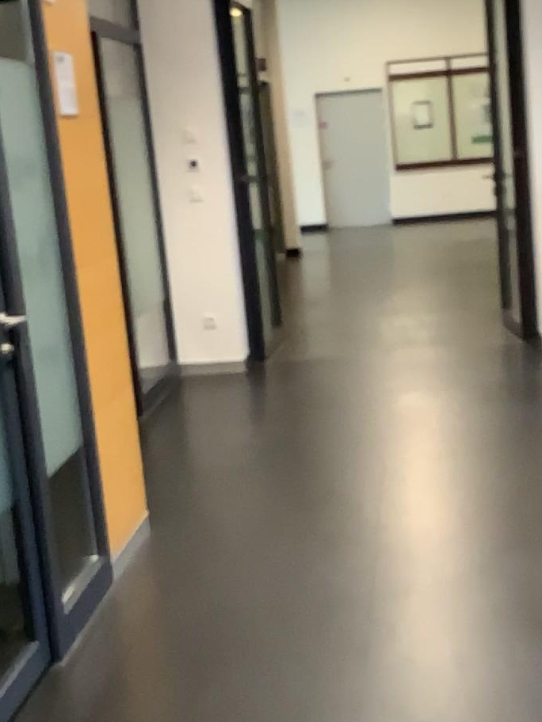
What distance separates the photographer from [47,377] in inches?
161

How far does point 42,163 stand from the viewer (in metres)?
4.12

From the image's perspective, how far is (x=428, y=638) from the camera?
363 cm

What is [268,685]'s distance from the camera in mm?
3436

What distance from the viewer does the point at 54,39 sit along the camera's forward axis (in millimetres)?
4167

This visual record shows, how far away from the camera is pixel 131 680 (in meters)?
3.58
